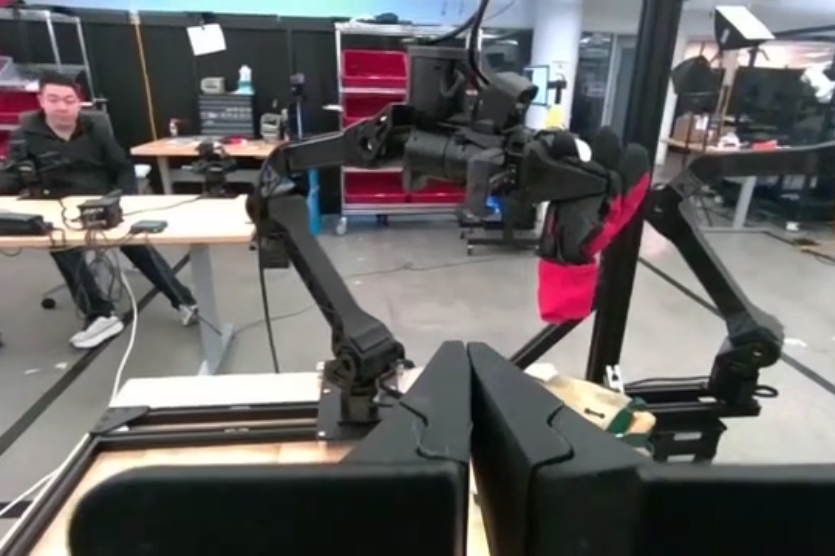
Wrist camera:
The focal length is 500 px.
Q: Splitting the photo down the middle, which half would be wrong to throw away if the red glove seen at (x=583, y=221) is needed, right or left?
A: right
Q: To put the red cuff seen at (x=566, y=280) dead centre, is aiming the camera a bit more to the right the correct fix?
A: yes
